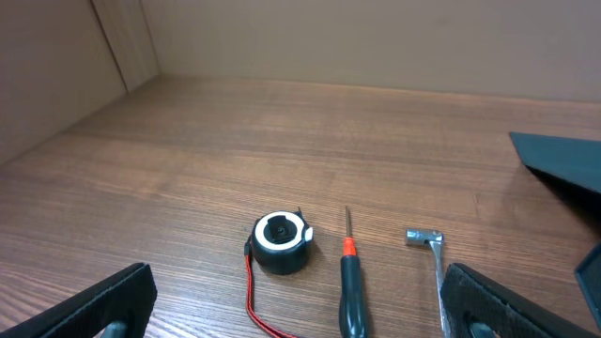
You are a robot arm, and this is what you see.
The straight-line distance between the gripper tips and the round black tape reel at column 283, row 233 is 18.0 centimetres.
For alignment with the screwdriver at column 353, row 322, the direction of travel is right.
Only counting the approach direction, the screwdriver at column 353, row 322 is forward of the fingertip plane by 7.7 centimetres.
In the end effector frame, the vertical misalignment between the approach axis and the screwdriver at column 353, row 322 is 12.2 centimetres down.
